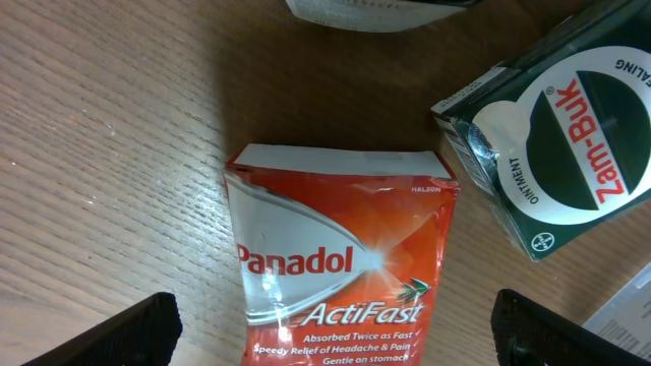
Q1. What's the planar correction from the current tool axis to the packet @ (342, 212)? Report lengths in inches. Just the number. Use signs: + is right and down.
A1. [0.2, -0.9]

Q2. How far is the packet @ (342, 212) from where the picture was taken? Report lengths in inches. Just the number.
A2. 3.8

